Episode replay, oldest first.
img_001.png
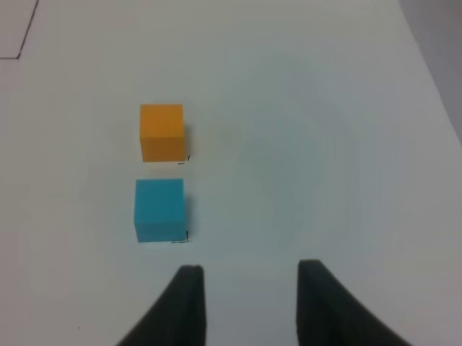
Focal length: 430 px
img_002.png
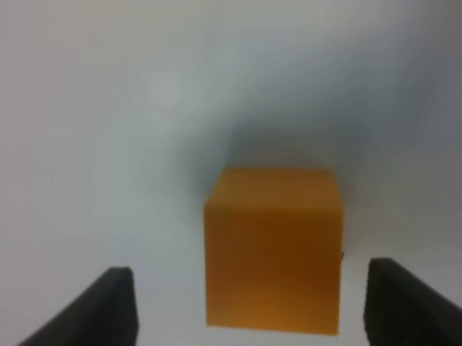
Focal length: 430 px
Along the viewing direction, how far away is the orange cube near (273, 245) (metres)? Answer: 0.118
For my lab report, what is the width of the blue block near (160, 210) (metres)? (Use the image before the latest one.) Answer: 0.041
